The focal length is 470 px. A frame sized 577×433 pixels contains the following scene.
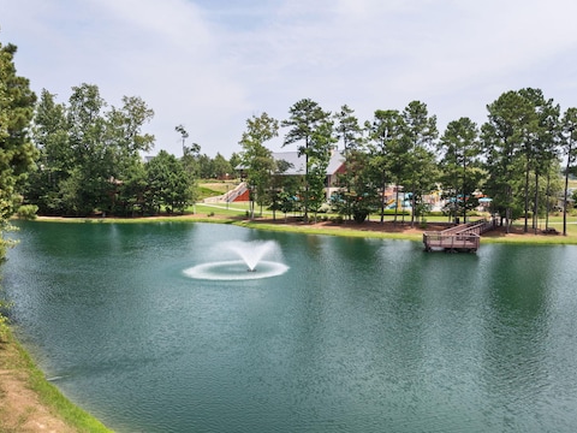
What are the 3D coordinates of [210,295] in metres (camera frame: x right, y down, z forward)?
(-5.29, 5.35, 31.86)

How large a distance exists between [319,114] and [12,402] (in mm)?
67174

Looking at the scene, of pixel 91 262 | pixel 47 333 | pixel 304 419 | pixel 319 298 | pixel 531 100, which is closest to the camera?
pixel 304 419

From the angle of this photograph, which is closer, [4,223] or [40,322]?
[4,223]

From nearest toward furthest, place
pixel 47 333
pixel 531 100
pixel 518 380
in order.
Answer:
pixel 518 380
pixel 47 333
pixel 531 100

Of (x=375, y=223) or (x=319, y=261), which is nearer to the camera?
(x=319, y=261)

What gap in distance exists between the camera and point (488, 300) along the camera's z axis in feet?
106

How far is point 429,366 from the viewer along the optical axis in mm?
21090

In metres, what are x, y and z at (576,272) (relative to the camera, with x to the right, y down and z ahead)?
(24.86, 4.83, 41.91)

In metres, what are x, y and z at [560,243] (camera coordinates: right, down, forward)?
(32.65, 3.25, 58.11)

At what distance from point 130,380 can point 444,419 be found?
11.9 metres

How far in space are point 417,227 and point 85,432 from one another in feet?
201

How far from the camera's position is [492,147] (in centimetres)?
6521

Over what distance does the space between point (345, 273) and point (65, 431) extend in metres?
28.8

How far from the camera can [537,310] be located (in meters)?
30.3

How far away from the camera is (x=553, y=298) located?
33.2 metres

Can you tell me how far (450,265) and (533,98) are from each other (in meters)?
32.7

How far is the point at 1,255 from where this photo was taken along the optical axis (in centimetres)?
2084

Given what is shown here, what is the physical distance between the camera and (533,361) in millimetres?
22074

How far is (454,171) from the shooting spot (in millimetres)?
67148

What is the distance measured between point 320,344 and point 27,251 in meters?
38.2

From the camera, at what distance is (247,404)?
17044 mm

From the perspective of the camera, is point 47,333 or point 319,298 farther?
point 319,298
